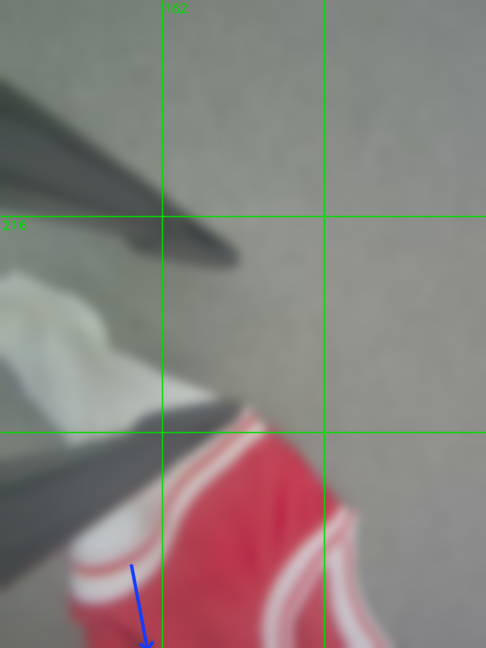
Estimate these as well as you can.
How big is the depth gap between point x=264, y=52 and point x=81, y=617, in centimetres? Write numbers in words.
five centimetres
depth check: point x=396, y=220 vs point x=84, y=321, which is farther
point x=396, y=220
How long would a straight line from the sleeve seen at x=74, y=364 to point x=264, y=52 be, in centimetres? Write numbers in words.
eighteen centimetres
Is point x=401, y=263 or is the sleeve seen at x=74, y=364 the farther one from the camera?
point x=401, y=263
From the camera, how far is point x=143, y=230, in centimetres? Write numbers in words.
eight centimetres
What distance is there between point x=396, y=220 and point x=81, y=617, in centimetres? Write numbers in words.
twenty-five centimetres
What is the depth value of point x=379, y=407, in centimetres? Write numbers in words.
twenty centimetres
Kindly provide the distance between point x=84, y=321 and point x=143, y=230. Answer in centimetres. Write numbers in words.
eight centimetres
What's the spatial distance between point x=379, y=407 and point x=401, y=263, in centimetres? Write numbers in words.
nine centimetres
